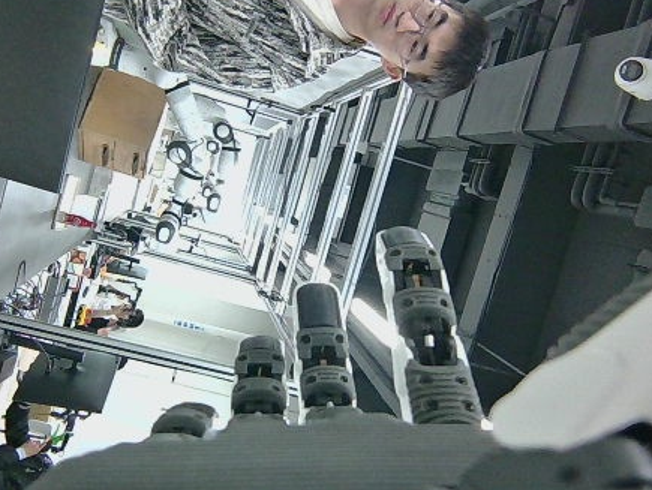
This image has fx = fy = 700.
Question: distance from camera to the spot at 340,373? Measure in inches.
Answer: 8.9

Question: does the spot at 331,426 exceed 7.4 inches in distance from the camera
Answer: No.

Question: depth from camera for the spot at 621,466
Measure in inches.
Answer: 3.9

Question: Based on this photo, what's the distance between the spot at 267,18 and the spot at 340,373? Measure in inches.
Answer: 50.3

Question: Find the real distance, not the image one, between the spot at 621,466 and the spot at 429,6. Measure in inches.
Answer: 49.0

